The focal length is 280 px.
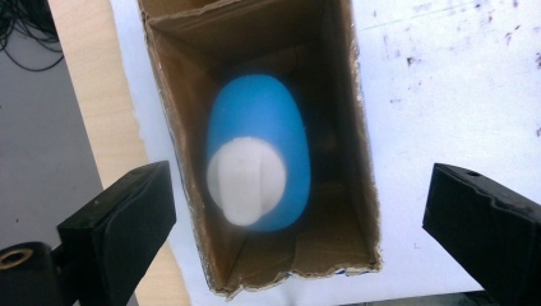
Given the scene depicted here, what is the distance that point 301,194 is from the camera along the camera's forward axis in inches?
5.33

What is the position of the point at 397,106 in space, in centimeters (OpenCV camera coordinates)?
(13.0, -4.7, 28.1)

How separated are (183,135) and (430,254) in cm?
29.3

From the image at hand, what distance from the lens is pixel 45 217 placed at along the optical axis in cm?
107.4

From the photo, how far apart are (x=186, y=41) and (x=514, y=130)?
314 mm

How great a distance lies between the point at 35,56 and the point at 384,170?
4.080ft

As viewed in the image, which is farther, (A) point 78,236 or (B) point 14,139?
(B) point 14,139

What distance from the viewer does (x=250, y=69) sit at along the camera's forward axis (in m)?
0.288

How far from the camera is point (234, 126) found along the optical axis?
0.125 meters

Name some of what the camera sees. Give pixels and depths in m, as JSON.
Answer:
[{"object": "open cardboard box", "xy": [172, 128], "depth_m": 0.146}, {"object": "white sheet", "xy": [445, 82], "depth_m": 0.272}, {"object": "pale wooden tabletop", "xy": [96, 101], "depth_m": 0.335}]

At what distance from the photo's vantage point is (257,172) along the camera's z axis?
104 millimetres

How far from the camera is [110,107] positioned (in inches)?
13.13

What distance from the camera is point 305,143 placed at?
0.456 ft

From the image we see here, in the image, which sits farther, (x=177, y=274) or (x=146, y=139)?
(x=177, y=274)

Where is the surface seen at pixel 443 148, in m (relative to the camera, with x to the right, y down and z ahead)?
(0.178, -0.004, 0.281)

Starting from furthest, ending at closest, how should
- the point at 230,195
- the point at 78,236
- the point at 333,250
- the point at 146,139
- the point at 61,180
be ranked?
1. the point at 61,180
2. the point at 146,139
3. the point at 333,250
4. the point at 230,195
5. the point at 78,236

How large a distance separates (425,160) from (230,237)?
0.713ft

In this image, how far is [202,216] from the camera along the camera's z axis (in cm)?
15.4
